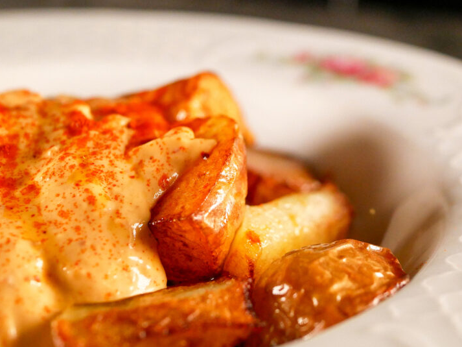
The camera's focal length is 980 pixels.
i need the depth for the fried potato wedge located at (203, 207)
Give it in meters. Use a full sentence. The camera's distance to the fried potato wedge located at (203, 207) comes out to 0.212 m.
